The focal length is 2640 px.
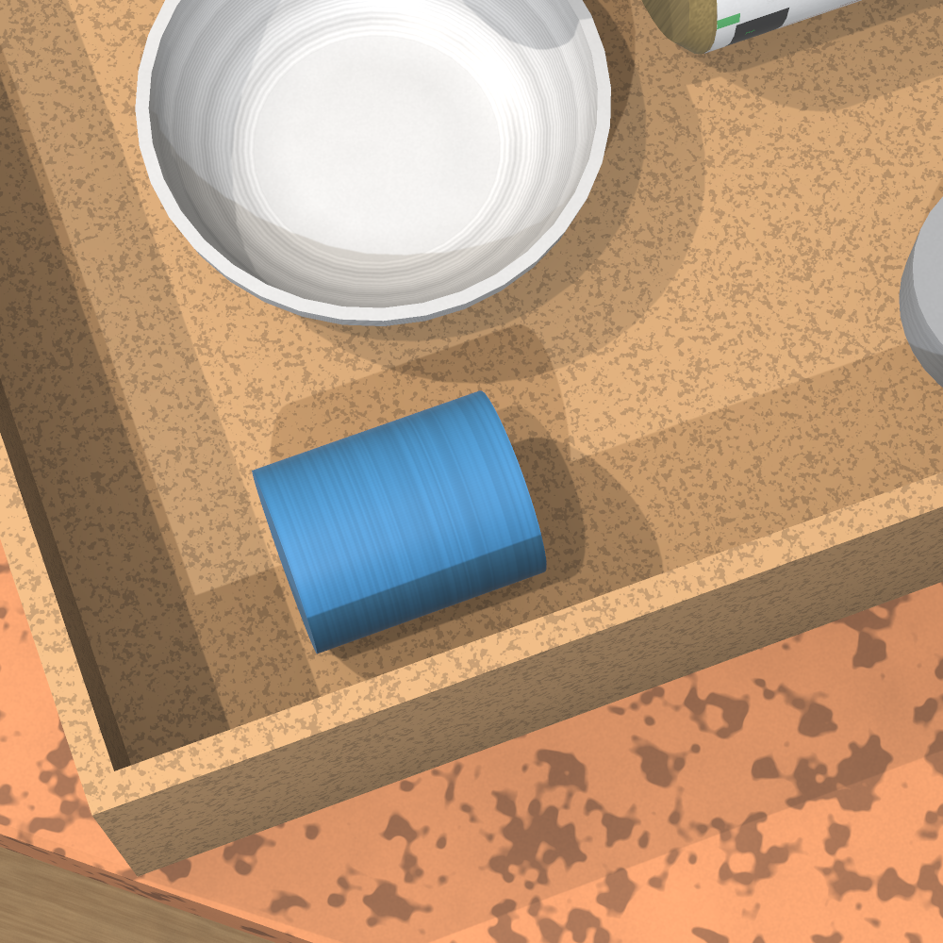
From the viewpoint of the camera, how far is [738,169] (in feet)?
2.028

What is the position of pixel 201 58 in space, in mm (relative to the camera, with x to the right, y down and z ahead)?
(-62, -95, 609)

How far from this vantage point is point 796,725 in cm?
58.1

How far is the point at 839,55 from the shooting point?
62.7 cm

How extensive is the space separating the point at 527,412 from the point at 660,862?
0.106 m

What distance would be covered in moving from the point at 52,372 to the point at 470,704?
0.138 meters

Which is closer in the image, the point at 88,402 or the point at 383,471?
the point at 383,471

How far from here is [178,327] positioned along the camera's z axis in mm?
605

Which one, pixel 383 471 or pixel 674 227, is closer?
pixel 383 471

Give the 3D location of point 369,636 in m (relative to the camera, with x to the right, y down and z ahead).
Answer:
(-0.023, 0.036, 0.584)

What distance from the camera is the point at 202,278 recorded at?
609 mm

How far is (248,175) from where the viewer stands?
0.611m

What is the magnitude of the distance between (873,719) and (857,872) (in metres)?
0.034

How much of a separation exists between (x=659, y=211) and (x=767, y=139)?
0.032 m

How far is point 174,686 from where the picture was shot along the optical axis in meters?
0.580

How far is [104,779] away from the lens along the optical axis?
0.501 m

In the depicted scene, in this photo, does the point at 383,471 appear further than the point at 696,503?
No
